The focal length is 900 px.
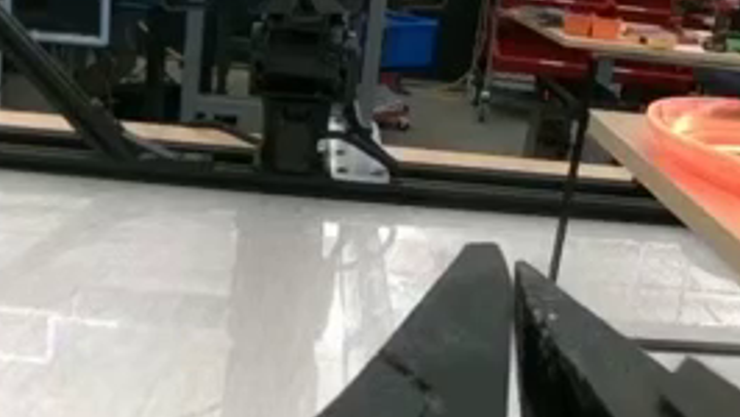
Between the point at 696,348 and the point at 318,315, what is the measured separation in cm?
23.5

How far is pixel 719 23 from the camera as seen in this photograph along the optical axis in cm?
316.6

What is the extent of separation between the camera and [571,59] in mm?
3236

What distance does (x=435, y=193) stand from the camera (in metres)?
0.75

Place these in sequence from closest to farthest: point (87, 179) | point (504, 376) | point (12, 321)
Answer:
1. point (504, 376)
2. point (12, 321)
3. point (87, 179)

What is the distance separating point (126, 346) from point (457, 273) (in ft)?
1.39

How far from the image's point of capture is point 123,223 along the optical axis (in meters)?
0.64

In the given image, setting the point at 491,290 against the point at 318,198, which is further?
the point at 318,198

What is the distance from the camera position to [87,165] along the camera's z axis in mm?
718

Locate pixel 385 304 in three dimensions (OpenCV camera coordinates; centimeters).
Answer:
(1.0, 5.9, 57.4)

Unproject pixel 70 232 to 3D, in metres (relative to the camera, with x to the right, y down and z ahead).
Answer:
(-0.201, 0.015, 0.618)

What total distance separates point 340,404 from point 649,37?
3.20m

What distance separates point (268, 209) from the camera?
696 millimetres

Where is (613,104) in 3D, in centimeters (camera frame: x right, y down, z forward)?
(79.6, -34.2, 288.8)

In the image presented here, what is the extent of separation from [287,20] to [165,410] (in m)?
0.36

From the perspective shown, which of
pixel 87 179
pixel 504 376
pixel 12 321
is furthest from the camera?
pixel 87 179

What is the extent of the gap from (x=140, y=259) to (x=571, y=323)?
53.3cm

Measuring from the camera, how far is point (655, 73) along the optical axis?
120.30 inches

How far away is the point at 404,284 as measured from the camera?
23.71 inches

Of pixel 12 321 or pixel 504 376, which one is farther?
pixel 12 321

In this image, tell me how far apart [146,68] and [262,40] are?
233.5cm

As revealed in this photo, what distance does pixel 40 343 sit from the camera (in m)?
0.49
